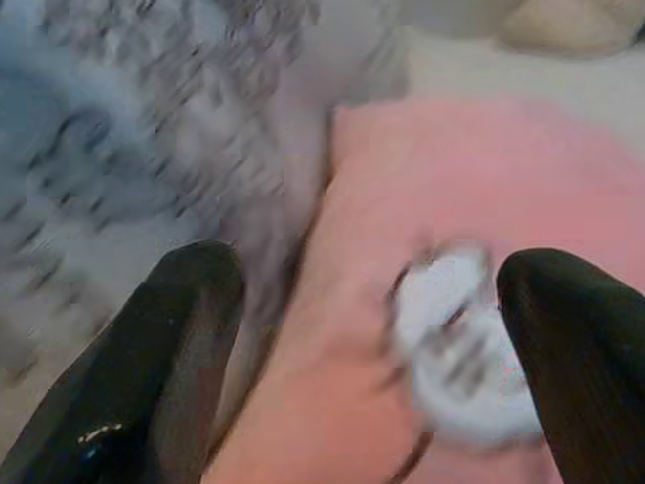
Input: Give me the depth of point (412, 201). Reply in plain English.
Output: The picture puts point (412, 201) at a depth of 0.276 m.
Input: So how much further back is point (276, 349) than point (42, 248), then? Reply in plain English.
Output: The depth of point (276, 349) exceeds that of point (42, 248) by 0.082 m.
Input: Let me know the depth of point (123, 258). Reply in plain English.
Output: From where the picture was taken, point (123, 258) is about 0.170 m away.
Input: Point (192, 88) and point (335, 476): which of them is farther from the lens? Reply in plain English.
Output: Of point (192, 88) and point (335, 476), the camera is farther from point (192, 88).
Input: How far does the camera sit from point (349, 393)? Reply in plain English.
Output: The depth of point (349, 393) is 0.194 m.
